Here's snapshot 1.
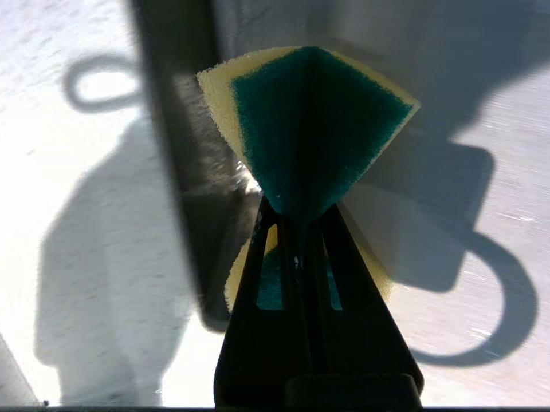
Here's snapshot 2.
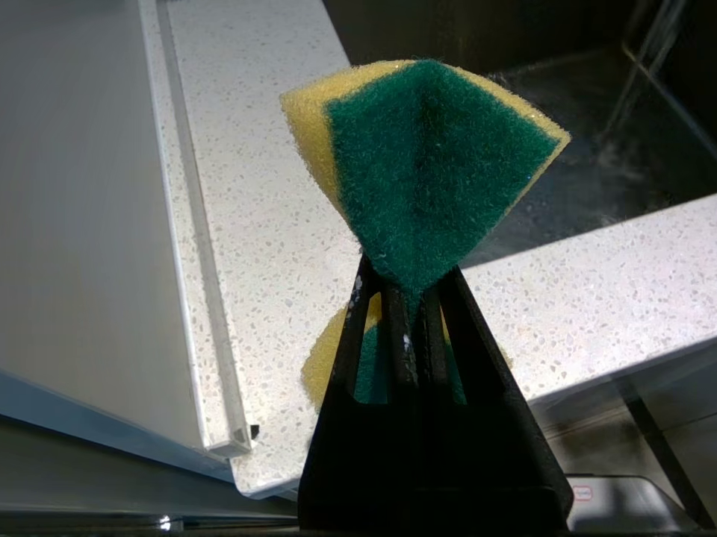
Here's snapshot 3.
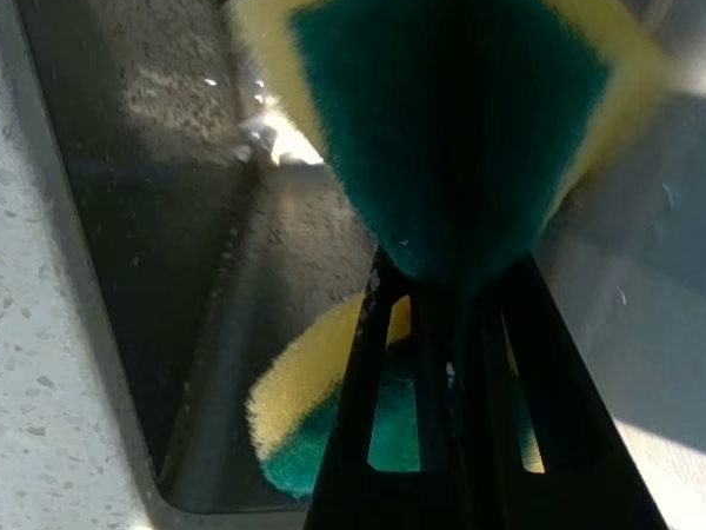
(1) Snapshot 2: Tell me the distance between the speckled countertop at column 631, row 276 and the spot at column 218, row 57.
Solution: 16.5 in
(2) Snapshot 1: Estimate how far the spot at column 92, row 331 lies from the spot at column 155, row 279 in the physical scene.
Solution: 3.0 in
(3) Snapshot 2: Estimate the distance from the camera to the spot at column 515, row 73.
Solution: 29.6 in
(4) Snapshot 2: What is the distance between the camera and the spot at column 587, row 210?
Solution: 25.5 in
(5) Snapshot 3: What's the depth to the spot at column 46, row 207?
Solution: 6.7 in
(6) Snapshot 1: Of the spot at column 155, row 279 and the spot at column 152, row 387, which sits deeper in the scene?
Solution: the spot at column 152, row 387
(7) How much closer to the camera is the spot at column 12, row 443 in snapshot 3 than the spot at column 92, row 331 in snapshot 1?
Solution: 2.8 in
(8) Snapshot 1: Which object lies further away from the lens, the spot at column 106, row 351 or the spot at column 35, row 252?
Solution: the spot at column 106, row 351
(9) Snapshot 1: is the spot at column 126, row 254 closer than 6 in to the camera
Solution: no
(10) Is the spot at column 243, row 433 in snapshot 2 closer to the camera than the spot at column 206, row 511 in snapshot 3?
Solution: no
